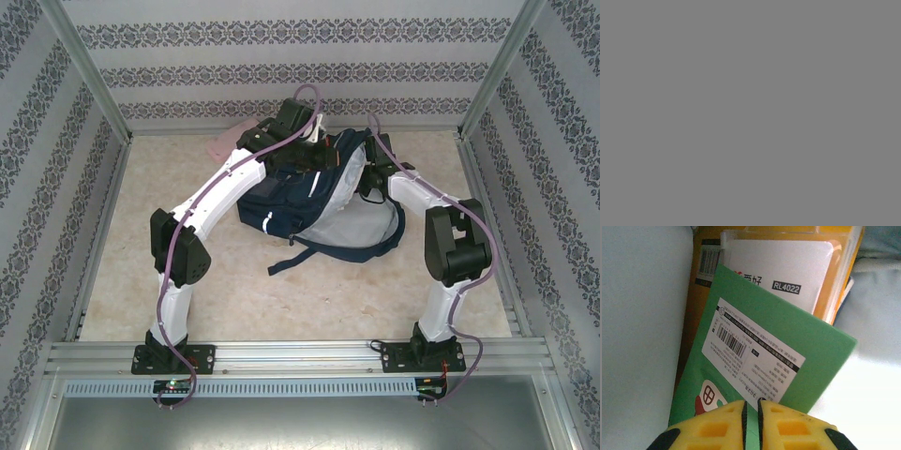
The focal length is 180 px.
Need depth of the point at (899, 378) from the camera. In centimeters, please. Digits only. 13.4
How far from the camera would you say the point at (854, 429) is in centimeters? Digits only. 15.6
Looking at this photo, would you say the point at (889, 438) is nearer to the camera than the thin green book at (817, 347)? Write 1 for yes and 0 for no. 0
Give the depth of the point at (889, 376) relative to the camera. In centimeters, please. Digits only. 13.7
how far away is the point at (893, 356) from the camera in this shot
In centimeters, please. Digits only. 13.5
